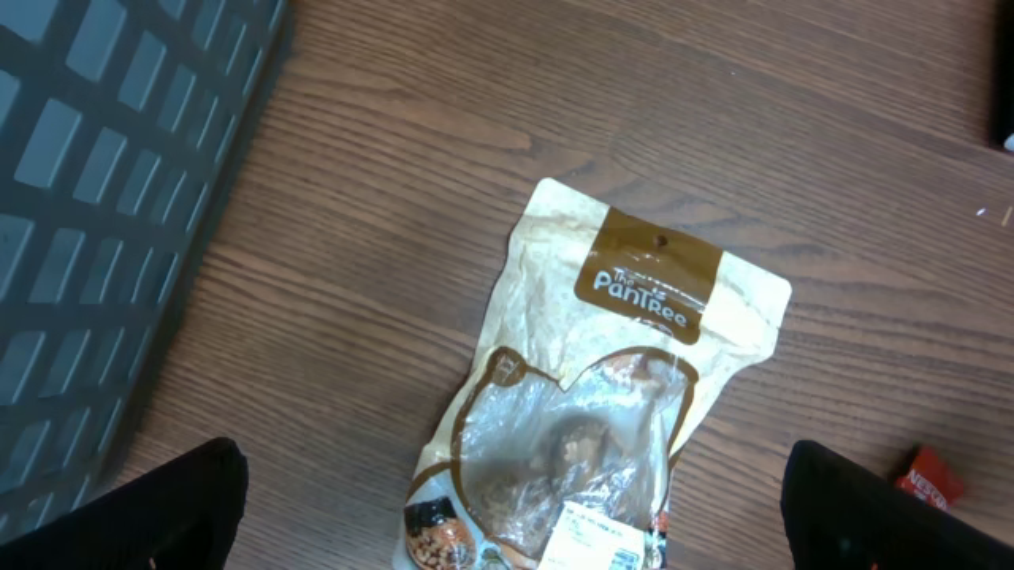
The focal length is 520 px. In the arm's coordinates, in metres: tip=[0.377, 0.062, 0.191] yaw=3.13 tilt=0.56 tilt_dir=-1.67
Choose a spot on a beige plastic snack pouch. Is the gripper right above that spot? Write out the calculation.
Beige plastic snack pouch: at (631, 314)
Where the gripper would land: (487, 383)
Gap right in the image ≈ 0.074 m
Gap up in the image ≈ 0.038 m
Image right, in the arm's axes = (cos(yaw), sin(yaw)) = (cos(3.13), sin(3.13)) = (-1.000, 0.012)
Image up, in the arm's axes = (-sin(yaw), cos(yaw)) = (-0.012, -1.000)
Move = gap right × image right + gap up × image up = 0.074 × (-1.000, 0.012) + 0.038 × (-0.012, -1.000) = (-0.074, -0.037) m
Goal = tip + move = (0.377, 0.062) + (-0.074, -0.037) = (0.303, 0.025) m
Distance to move = √((-0.074)² + (-0.037)²) = 0.083 m
Lined up (within 0.02 m)? 0.083 ≥ 0.02, so no
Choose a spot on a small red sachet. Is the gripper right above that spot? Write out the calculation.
Small red sachet: at (927, 482)
Where the gripper would land: (487, 383)
Gap right in the image ≈ 0.254 m
Gap up in the image ≈ -0.056 m
Image right, in the arm's axes = (cos(yaw), sin(yaw)) = (cos(3.13), sin(3.13)) = (-1.000, 0.012)
Image up, in the arm's axes = (-sin(yaw), cos(yaw)) = (-0.012, -1.000)
Move = gap right × image right + gap up × image up = 0.254 × (-1.000, 0.012) + (-0.056) × (-0.012, -1.000) = (-0.253, 0.059) m
Goal = tip + move = (0.377, 0.062) + (-0.253, 0.059) = (0.124, 0.121) m
Distance to move = √((-0.253)² + 0.059²) = 0.260 m
Lined up (within 0.02 m)? 0.260 ≥ 0.02, so no
